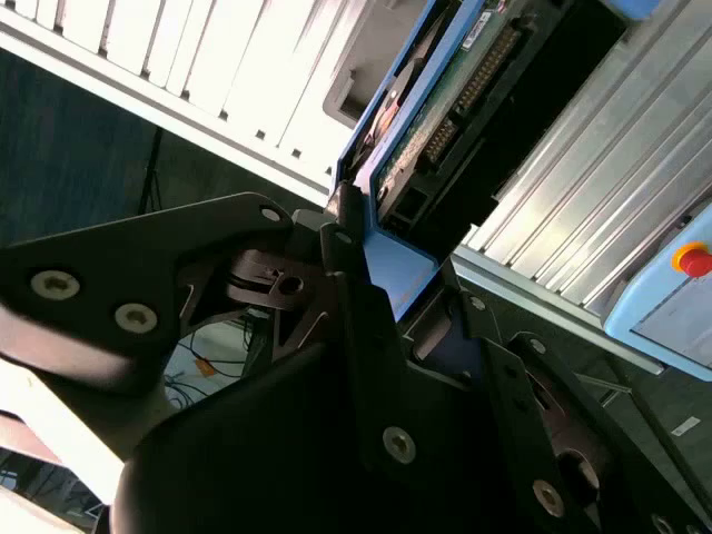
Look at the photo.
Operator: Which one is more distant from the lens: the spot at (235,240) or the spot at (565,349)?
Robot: the spot at (565,349)
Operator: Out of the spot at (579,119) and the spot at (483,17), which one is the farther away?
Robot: the spot at (579,119)
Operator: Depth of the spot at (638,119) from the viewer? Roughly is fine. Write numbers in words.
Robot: seventeen inches
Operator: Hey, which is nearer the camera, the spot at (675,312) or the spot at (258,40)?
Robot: the spot at (258,40)
